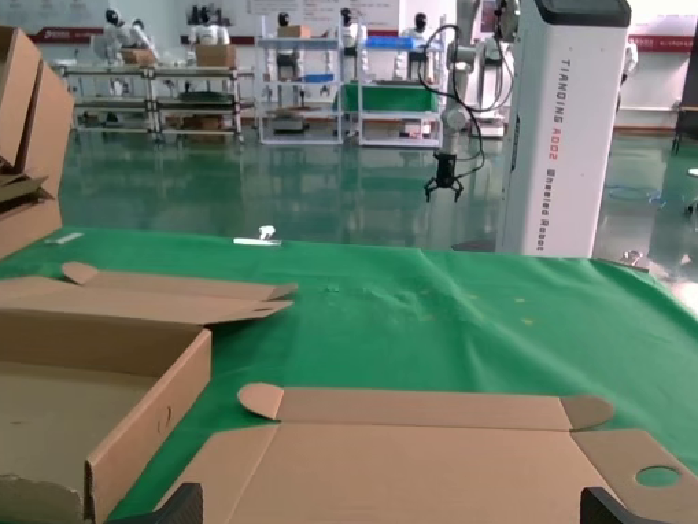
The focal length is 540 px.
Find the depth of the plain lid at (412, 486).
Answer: The plain lid at (412, 486) appears at a camera distance of 1.1 ft.
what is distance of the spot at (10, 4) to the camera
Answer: Seen from the camera, the spot at (10, 4) lies at a depth of 18.3 ft.
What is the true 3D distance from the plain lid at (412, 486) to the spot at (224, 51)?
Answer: The real-world distance between the plain lid at (412, 486) and the spot at (224, 51) is approximately 15.9 ft.
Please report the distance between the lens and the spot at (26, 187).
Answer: Seen from the camera, the spot at (26, 187) lies at a depth of 2.5 ft.
